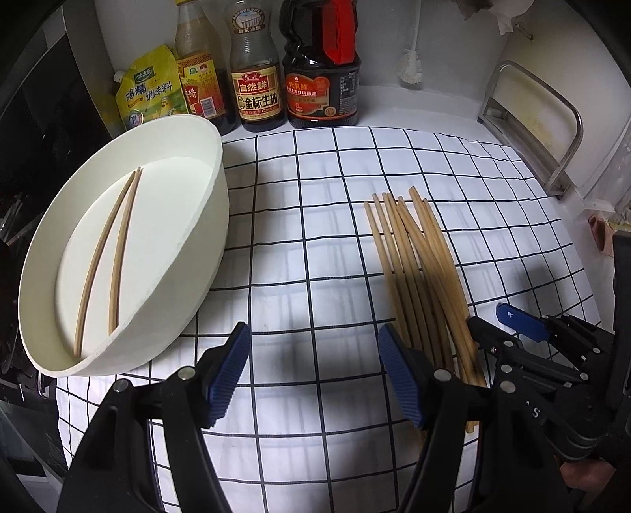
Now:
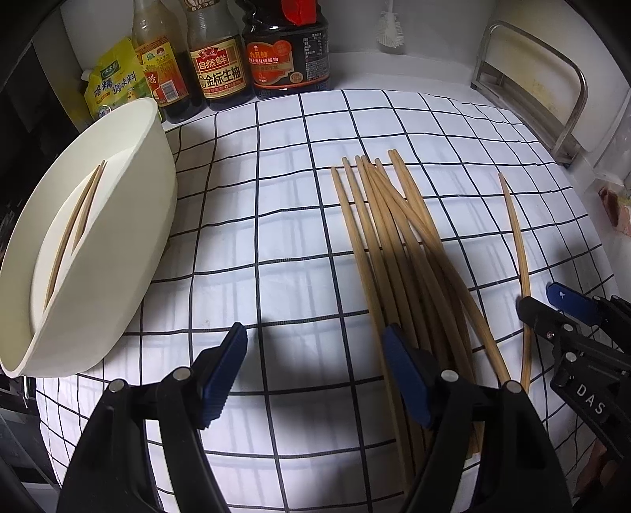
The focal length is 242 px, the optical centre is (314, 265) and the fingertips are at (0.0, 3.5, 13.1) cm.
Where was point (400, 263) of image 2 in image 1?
[417, 284]
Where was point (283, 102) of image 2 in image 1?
[318, 134]
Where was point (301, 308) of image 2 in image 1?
[345, 316]
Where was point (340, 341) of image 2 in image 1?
[374, 342]
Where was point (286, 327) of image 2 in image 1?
[334, 331]
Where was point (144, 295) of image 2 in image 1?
[202, 302]
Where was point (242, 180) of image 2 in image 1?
[287, 206]
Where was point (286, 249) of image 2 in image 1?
[331, 270]
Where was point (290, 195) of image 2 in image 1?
[331, 224]
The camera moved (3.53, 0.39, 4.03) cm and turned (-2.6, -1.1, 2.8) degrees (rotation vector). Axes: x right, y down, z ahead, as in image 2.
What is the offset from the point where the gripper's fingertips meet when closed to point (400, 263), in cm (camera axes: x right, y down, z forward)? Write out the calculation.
Same point in image 1: (417, 284)
Lens distortion: too large to triangulate
Depth ~ 14.5 cm
Right of the camera = (x - centre x) * depth / focal length = (400 - 314) * 14.5 / 242 = 5.2 cm
Down from the camera = (y - centre y) * depth / focal length = (263 - 265) * 14.5 / 242 = -0.1 cm
From the fingertips = (right, down, depth) - fingertips = (5.2, -0.1, 14.5) - (0.0, 3.5, 13.1) = (5.2, -3.6, 1.4) cm
Would closing now pinch that exact spot? no
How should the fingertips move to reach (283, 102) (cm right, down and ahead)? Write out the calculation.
Same point in image 1: (318, 134)
Lens distortion: too large to triangulate
Depth ~ 21.2 cm
Right of the camera ~ -3.3 cm
Down from the camera ~ -17.2 cm
From the fingertips = (right, down, depth) - fingertips = (-3.3, -17.2, 21.2) - (0.0, 3.5, 13.1) = (-3.3, -20.7, 8.1) cm
Would closing now pinch that exact spot? no
